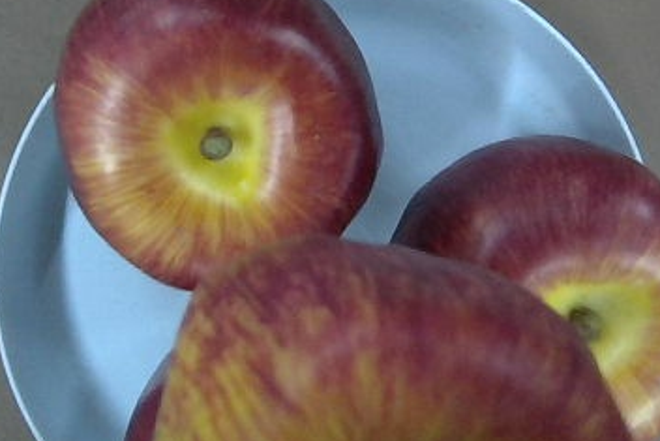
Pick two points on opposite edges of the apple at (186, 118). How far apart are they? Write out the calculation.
Real size ≈ 6.8 cm
Edge pixels: (67, 164), (360, 52)
Size in the image = √((360 − 67)² + (164 − 52)²) = 314 px
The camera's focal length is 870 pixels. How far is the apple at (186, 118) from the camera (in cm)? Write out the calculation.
Distance from the camera = focal length × real size / size in the image = 870 × 6.8 / 314 = 18.8 cm
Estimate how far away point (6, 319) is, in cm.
24.0
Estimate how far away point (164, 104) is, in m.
0.18
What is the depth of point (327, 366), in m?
0.10
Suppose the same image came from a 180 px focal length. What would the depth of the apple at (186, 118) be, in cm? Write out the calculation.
Distance from the camera = focal length × real size / size in the image = 180 × 6.8 / 314 = 3.9 cm
